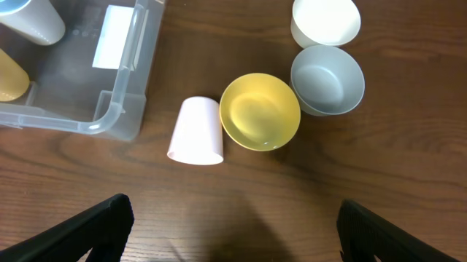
Question: I need to know whether the white cup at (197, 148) is narrow enough for fingers that open to 50 mm. Is it?
a) Yes b) No
Answer: b

Question: If the robot picked up the white cup and carried it over to the yellow bowl at (260, 106), would it move up or down in the image?
a) up b) down
Answer: a

